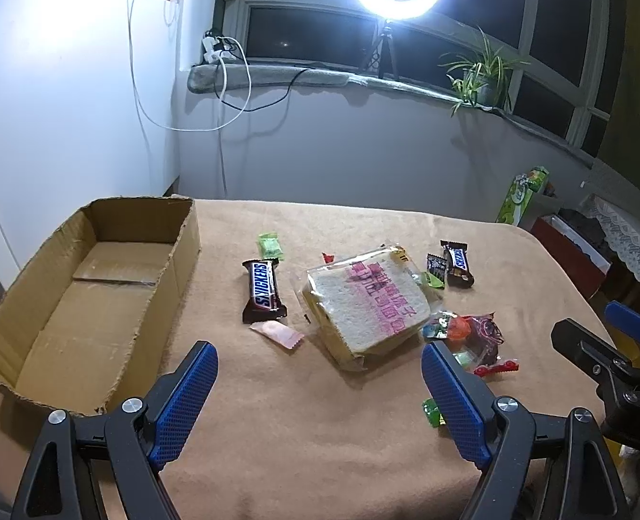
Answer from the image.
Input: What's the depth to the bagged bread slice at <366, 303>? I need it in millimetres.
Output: 245 mm
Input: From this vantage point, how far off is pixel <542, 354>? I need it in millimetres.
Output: 262 mm
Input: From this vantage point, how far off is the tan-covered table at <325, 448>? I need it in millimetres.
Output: 182 mm
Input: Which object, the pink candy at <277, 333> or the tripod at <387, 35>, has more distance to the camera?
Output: the tripod
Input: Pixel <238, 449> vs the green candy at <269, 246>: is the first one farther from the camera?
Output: nope
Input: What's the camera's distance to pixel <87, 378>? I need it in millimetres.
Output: 179 mm
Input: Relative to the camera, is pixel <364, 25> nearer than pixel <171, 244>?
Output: nope
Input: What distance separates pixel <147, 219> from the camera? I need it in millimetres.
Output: 314 mm
